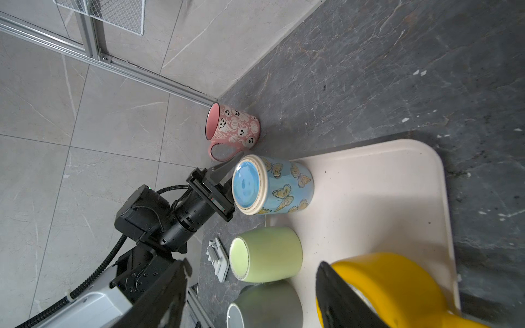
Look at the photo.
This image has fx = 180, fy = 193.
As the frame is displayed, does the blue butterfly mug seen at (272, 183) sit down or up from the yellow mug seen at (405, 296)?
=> up
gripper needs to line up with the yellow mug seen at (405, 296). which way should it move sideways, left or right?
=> right
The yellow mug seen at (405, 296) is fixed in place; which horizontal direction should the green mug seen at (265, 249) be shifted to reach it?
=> right
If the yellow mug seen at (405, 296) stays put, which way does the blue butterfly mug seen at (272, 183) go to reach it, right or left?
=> right
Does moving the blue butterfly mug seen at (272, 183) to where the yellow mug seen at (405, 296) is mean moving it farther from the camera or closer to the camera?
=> closer
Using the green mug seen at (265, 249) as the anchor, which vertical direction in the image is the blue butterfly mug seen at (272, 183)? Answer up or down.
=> up
